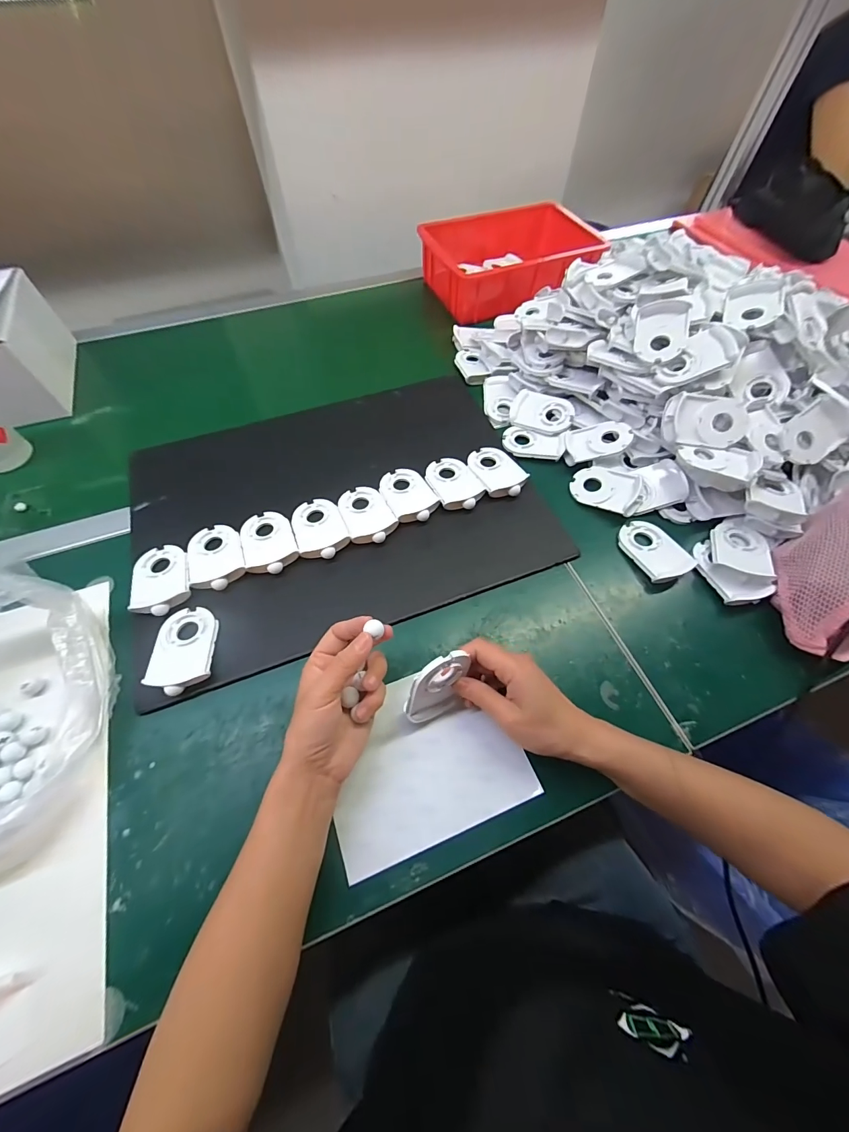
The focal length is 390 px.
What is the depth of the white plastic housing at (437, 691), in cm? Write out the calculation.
Opposite edges: (450, 652), (429, 721)
Actual size ≈ 6.2 cm
Size in the image = √((450 - 429)² + (721 - 652)²) = 72 px
Distance = focal length × actual size / size in the image = 390 × 6.2 / 72 = 33.6 cm
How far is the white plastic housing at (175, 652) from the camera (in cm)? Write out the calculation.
Opposite edges: (200, 607), (169, 697)
Actual size ≈ 9.6 cm
Size in the image = √((200 - 169)² + (697 - 607)²) = 95 px
Distance = focal length × actual size / size in the image = 390 × 9.6 / 95 = 39.4 cm
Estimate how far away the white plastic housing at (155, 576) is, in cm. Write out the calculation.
Opposite edges: (160, 547), (160, 616)
Actual size ≈ 7.6 cm
Size in the image = 616 - 547 = 69 px
Distance = focal length × actual size / size in the image = 390 × 7.6 / 69 = 43.0 cm
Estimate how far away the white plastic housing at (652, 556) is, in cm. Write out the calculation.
Opposite edges: (628, 523), (680, 577)
Actual size ≈ 8.9 cm
Size in the image = √((680 - 628)² + (577 - 523)²) = 75 px
Distance = focal length × actual size / size in the image = 390 × 8.9 / 75 = 46.3 cm
